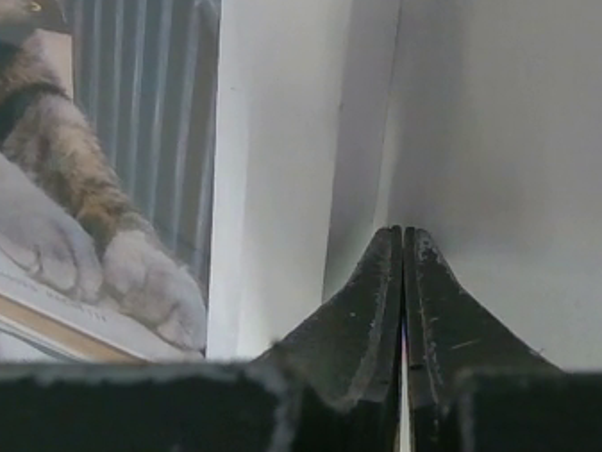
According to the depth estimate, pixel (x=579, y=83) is 13 centimeters from the camera.
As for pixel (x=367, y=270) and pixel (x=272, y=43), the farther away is pixel (x=272, y=43).
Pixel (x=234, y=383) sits 4 centimeters from the camera.
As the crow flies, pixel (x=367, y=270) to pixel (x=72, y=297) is 14 centimeters.
